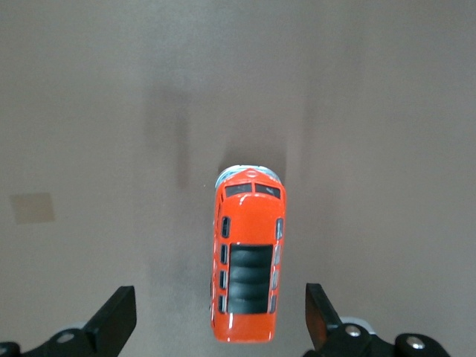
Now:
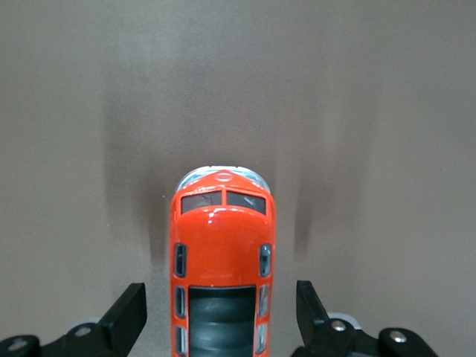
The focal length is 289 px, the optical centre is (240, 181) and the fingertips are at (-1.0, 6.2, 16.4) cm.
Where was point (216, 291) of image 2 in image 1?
[247, 247]
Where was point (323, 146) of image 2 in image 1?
[320, 151]
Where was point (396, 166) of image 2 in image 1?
[373, 168]
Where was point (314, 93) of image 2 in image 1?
[314, 114]
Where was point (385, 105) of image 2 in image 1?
[366, 124]
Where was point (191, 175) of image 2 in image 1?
[227, 171]
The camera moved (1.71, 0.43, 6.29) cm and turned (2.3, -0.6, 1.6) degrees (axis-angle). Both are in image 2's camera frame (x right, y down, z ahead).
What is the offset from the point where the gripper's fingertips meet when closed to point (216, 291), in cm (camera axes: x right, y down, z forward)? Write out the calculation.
In image 1: (247, 247)
Lens distortion: small
With the camera's turn undone = (247, 247) rotated by (-2.3, 0.6, -1.6) degrees = (252, 259)
Disparity in x = 252 - 216 = 36 px
Pixels from centre = 252 - 240 = 12 px
Depth = (focal length × move right - pixels from centre × move ahead) / disparity = (289 × 1.71 - 12 × 6.29) / 36 = (494.19 - 75.48) / 36 = 418.71 / 36 = 11.6 cm
Right of the camera = (x - centre x) × depth / focal length = (216 - 240) × 11.6 / 289 = -1.0 cm
Down from the camera = (y - centre y) × depth / focal length = (291 - 181) × 11.6 / 289 = 4.4 cm
From the fingertips = (right, down, depth) - fingertips = (-1.0, 4.4, 11.6) - (-1.0, 6.2, 16.4) = (0.0, -1.8, -4.8) cm
Would the fingertips close on that exact spot? no
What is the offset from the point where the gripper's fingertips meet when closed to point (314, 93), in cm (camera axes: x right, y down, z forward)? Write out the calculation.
In image 1: (314, 114)
Lens distortion: small
With the camera's turn undone = (314, 114) rotated by (-2.3, 0.6, -1.6) degrees = (315, 124)
Disparity in y = 124 - 93 = 31 px
Pixels from centre = 124 - 181 = -57 px
Depth = (focal length × move down - pixels from centre × move ahead) / disparity = (289 × 0.43 - (-57) × 6.29) / 31 = (124.27 - (-358.53)) / 31 = 482.8 / 31 = 15.6 cm
Right of the camera = (x - centre x) × depth / focal length = (314 - 240) × 15.6 / 289 = 4.0 cm
Down from the camera = (y - centre y) × depth / focal length = (93 - 181) × 15.6 / 289 = -4.8 cm
From the fingertips = (right, down, depth) - fingertips = (4.0, -4.8, 15.6) - (-1.0, 6.2, 16.4) = (5.0, -11.0, -0.8) cm
Would the fingertips close on that exact spot? no
